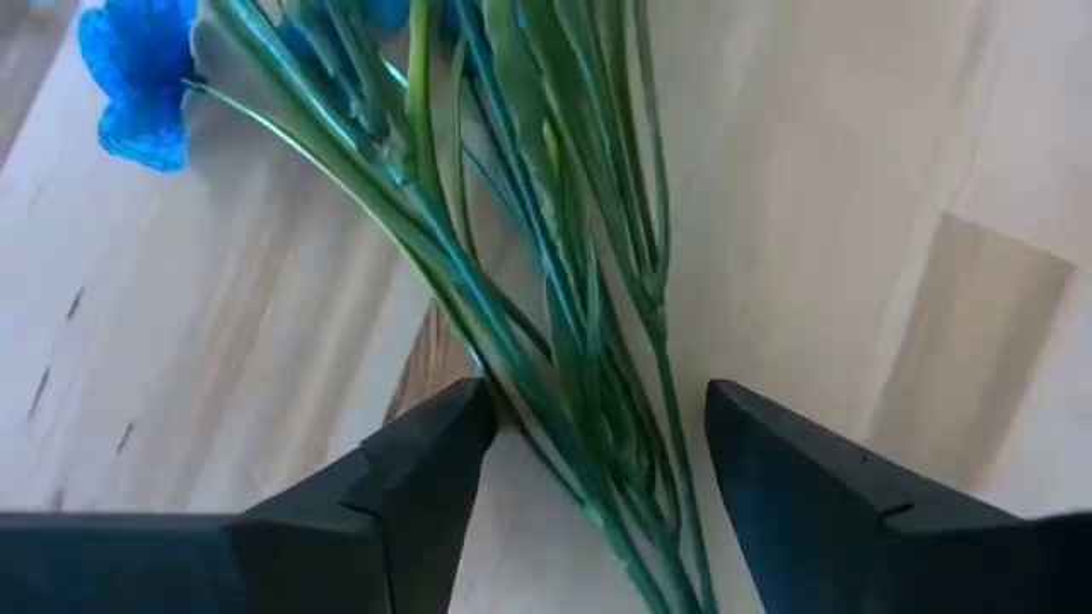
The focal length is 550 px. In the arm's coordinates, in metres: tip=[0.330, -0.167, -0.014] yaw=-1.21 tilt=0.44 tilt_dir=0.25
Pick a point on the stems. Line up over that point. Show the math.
Stems: at (563, 341)
Spot straight below the gripper: (600, 409)
Gap right in the picture ≈ -0.009 m
Gap up in the picture ≈ 0.013 m
Picture right, in the arm's axes = (cos(yaw), sin(yaw)) = (cos(-1.21), sin(-1.21)) = (0.353, -0.936)
Picture up, in the arm's axes = (-sin(yaw), cos(yaw)) = (0.936, 0.353)
Move = gap right * picture right + gap up * picture up = -0.009 * (0.353, -0.936) + 0.013 * (0.936, 0.353) = (0.009, 0.013) m
Target = tip + move = (0.330, -0.167) + (0.009, 0.013) = (0.339, -0.154) m
Distance to move = sqrt(0.009^2 + 0.013^2) = 0.016 m
Already lined up (within 0.02 m)? 0.016 < 0.02, so yes
